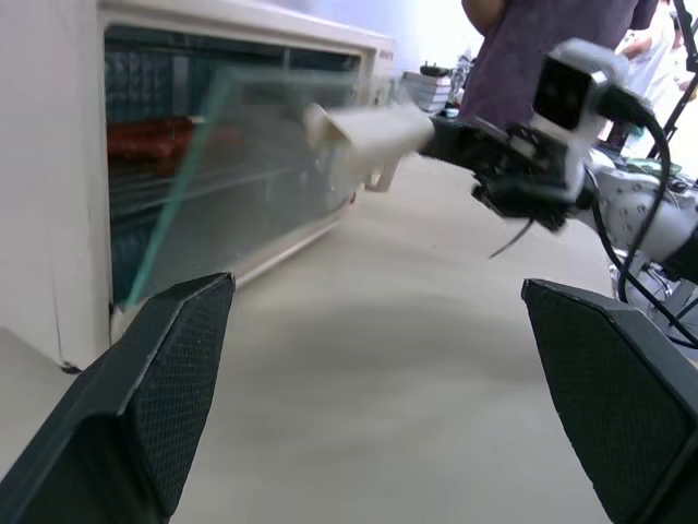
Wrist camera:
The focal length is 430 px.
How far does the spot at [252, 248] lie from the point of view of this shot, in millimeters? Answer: About 320 millimeters
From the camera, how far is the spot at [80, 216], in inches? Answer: About 7.4 inches
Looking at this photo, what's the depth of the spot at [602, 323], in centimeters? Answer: About 7.3 centimeters
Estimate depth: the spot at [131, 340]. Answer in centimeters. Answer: About 6.7 centimeters
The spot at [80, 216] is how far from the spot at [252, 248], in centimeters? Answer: About 14.0 centimeters
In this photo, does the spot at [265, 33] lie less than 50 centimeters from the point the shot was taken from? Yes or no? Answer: Yes
